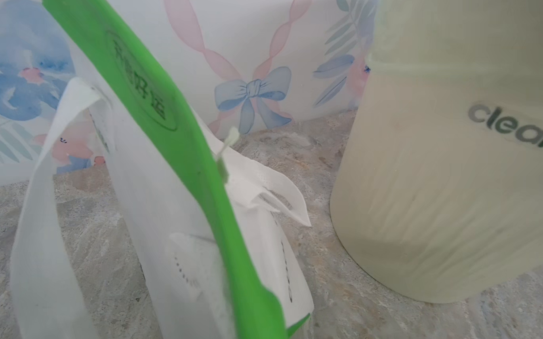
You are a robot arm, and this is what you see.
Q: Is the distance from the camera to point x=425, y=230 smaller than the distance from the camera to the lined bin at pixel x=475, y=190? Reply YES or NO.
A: NO
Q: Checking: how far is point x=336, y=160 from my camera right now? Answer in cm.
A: About 48.7 cm.
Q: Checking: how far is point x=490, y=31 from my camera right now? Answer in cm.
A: 15.2 cm, roughly.
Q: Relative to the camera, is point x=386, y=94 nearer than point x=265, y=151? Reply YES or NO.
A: YES
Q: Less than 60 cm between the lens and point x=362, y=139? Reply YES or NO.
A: YES
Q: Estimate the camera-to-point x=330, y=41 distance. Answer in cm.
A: 48.2 cm or so.
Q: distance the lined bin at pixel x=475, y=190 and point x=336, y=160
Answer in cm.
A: It's about 28.5 cm.
